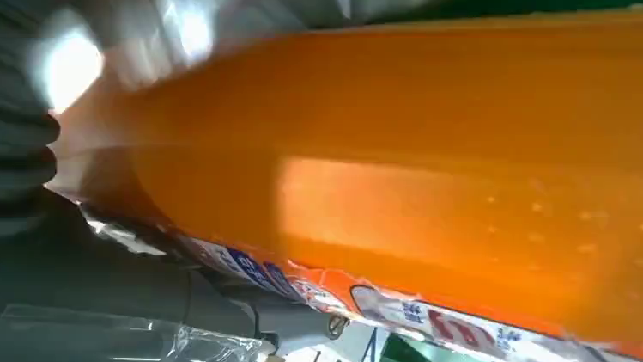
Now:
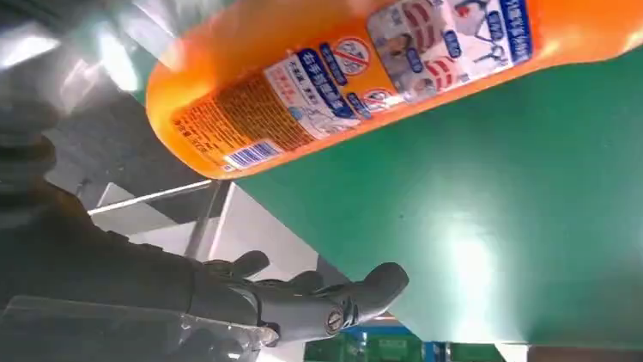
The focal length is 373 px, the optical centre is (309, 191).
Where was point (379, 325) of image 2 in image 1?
hidden
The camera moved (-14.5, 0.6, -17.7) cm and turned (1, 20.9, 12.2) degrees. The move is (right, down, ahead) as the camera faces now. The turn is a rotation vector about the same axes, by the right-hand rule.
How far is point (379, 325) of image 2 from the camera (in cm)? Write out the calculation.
In image 1: hidden, so can't triangulate
Depth by eye ≈ 272.2 cm
